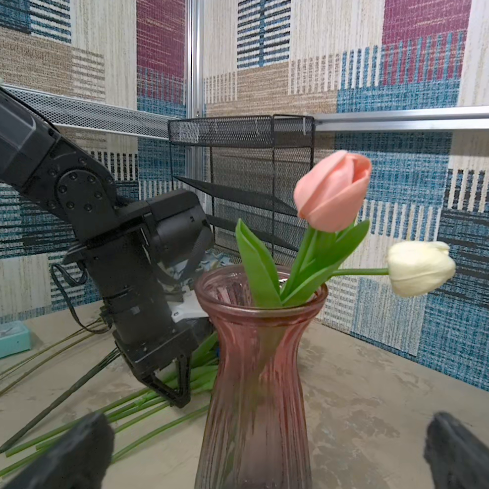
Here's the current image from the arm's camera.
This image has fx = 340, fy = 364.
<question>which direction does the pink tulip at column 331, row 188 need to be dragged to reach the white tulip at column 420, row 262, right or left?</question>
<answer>right</answer>
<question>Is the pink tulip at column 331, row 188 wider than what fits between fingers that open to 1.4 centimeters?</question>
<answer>yes</answer>
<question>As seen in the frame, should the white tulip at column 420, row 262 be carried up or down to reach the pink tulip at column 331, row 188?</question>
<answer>up</answer>
